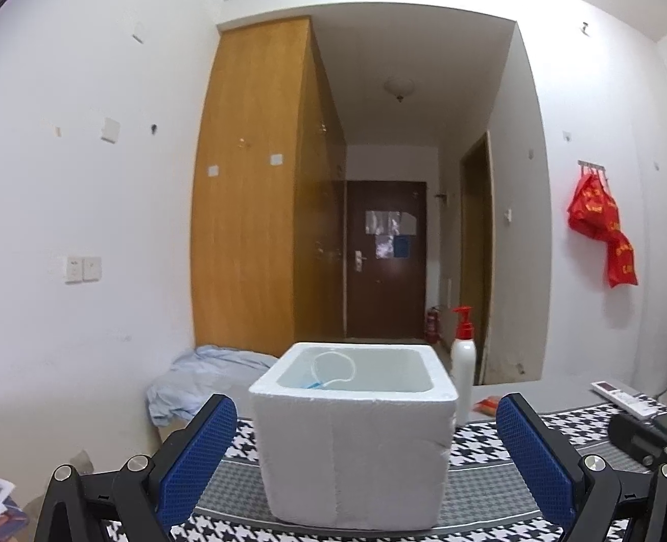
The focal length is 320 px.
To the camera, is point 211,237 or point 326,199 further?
point 326,199

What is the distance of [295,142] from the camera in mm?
1507

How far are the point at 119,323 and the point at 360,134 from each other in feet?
11.291

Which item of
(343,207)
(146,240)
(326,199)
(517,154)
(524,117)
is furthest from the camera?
(343,207)

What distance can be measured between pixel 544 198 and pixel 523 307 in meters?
0.640

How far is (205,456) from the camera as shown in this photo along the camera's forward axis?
0.082m

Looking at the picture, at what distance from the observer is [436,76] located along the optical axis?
2166 millimetres

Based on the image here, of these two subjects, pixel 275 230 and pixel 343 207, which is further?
pixel 343 207

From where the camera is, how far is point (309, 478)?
241mm

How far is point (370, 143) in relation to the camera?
3950 millimetres

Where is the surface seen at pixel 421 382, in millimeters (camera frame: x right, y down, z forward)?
(95, 120, 317)

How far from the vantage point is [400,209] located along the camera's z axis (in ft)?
12.921

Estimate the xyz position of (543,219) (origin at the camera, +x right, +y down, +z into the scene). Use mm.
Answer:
(1056, -293, 1331)

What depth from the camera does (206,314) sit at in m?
1.599

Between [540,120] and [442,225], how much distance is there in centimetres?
248.6

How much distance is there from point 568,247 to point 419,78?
74.12 inches

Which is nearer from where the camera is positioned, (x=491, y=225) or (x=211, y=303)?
(x=211, y=303)

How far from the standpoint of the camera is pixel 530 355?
1417 mm

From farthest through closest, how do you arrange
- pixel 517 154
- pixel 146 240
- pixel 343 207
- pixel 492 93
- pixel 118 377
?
pixel 343 207 > pixel 492 93 > pixel 517 154 > pixel 146 240 > pixel 118 377

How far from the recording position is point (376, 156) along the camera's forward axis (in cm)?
397.5

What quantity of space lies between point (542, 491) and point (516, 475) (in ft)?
1.148

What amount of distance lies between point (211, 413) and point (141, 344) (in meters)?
1.356

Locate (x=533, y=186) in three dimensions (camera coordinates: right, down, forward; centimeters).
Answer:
(106.9, -49.2, 142.4)
